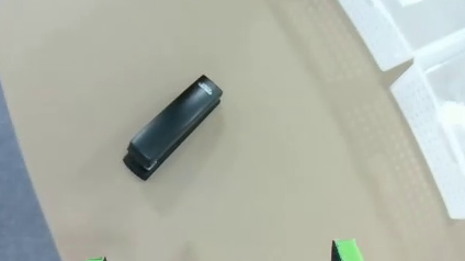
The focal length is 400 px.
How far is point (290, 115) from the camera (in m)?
0.438
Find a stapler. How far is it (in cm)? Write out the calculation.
Pixel: (171, 127)
Edge pixels: (129, 169), (213, 81)
Span in pixels = √((213 - 129)² + (169 - 81)²) = 122 px
True span ≈ 12.1 cm
Distance = focal length × true span / span in pixels = 400 × 12.1 / 122 = 39.7 cm
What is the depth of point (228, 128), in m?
0.427
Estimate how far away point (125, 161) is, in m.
0.399
